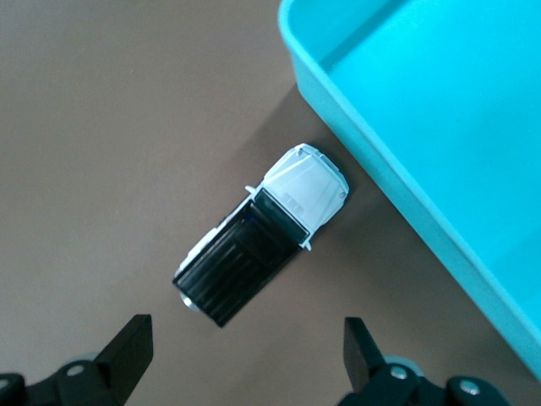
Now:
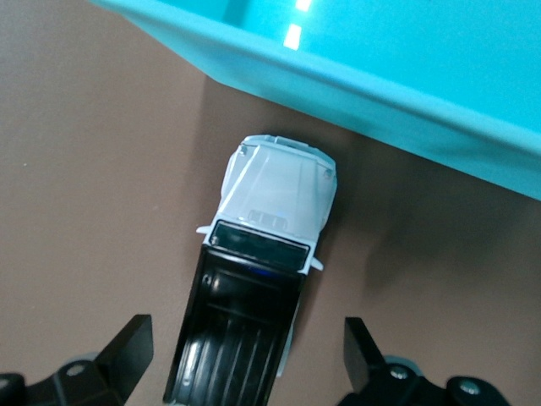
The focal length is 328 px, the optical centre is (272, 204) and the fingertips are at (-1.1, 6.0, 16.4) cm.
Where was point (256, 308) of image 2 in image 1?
[263, 253]
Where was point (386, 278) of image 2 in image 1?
[339, 277]
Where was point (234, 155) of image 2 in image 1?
[291, 151]
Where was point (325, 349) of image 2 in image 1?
[278, 302]
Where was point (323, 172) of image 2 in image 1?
[340, 193]
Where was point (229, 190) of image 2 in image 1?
[277, 172]
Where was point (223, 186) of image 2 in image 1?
[273, 167]
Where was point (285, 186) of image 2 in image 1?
[313, 189]
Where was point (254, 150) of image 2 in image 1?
[305, 156]
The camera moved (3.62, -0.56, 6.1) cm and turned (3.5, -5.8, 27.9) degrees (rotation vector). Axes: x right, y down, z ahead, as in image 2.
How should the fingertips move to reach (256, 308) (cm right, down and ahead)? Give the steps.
Match in image 1: (263, 253)
Lens distortion: small
With the camera's turn undone = (263, 253) rotated by (-3.5, 5.8, -27.9) degrees = (324, 264)
Parallax in x = 324 - 256 = 68 px
Pixels from centre = 324 - 272 = 52 px
Depth = (focal length * move right - pixels from centre * move ahead) / parallax = (328 * 3.62 - 52 * 6.1) / 68 = (1187.36 - 317.2) / 68 = 870.16 / 68 = 12.8 cm
Right of the camera = (x - centre x) * depth / focal length = (256 - 272) * 12.8 / 328 = -0.6 cm
Down from the camera = (y - centre y) * depth / focal length = (308 - 204) * 12.8 / 328 = 4.1 cm
Offset = (right, down, depth) - fingertips = (-0.6, 4.1, 12.8) - (-1.1, 6.0, 16.4) = (0.5, -1.9, -3.6) cm
If I closed now, would that point be between the fingertips? no
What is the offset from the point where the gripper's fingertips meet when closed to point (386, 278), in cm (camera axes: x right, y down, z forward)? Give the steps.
Match in image 1: (339, 277)
Lens distortion: small
With the camera's turn undone = (339, 277) rotated by (-3.5, 5.8, -27.9) degrees = (407, 250)
Parallax in y = 250 - 278 = -28 px
Pixels from centre = 250 - 204 = 46 px
Depth = (focal length * move down - pixels from centre * move ahead) / parallax = (328 * (-0.56) - 46 * 6.1) / (-28) = (-183.68 - 280.6) / (-28) = -464.28 / (-28) = 16.6 cm
Right of the camera = (x - centre x) * depth / focal length = (386 - 272) * 16.6 / 328 = 5.8 cm
Down from the camera = (y - centre y) * depth / focal length = (278 - 204) * 16.6 / 328 = 3.7 cm
Offset = (right, down, depth) - fingertips = (5.8, 3.7, 16.6) - (-1.1, 6.0, 16.4) = (6.9, -2.3, 0.2) cm
If I closed now, would that point be between the fingertips? no
